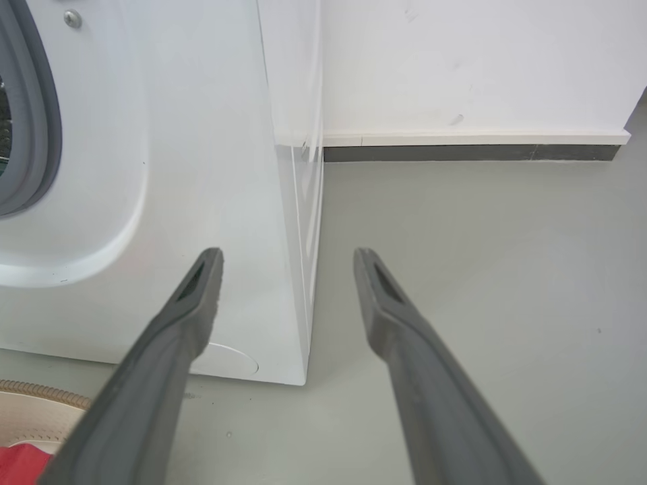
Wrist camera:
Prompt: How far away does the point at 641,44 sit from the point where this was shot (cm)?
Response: 63.8 centimetres

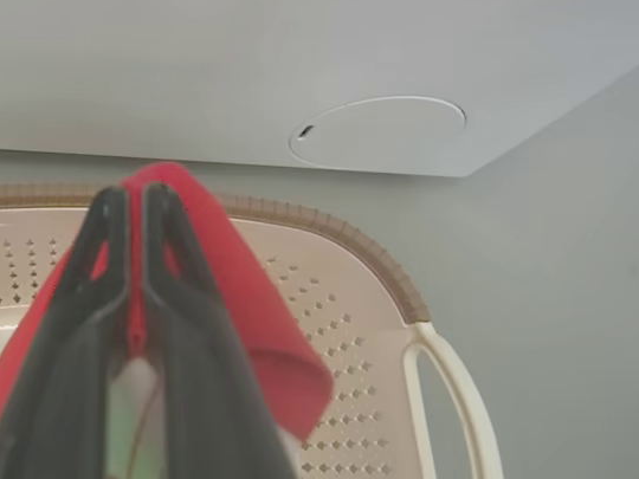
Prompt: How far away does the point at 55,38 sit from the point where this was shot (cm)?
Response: 27.0 centimetres

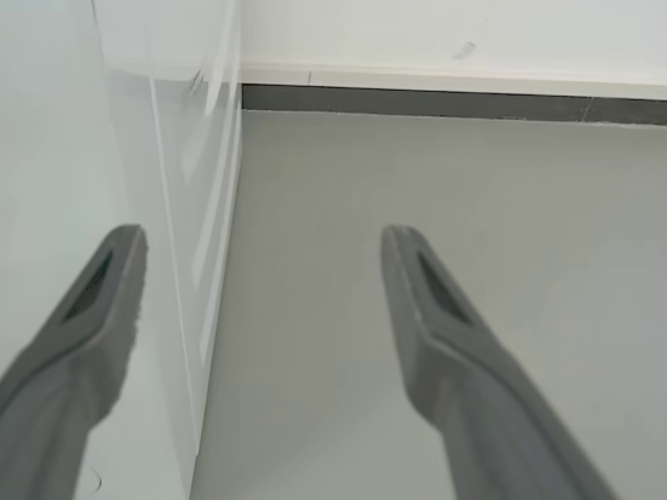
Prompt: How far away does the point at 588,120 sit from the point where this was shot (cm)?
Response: 88.4 centimetres

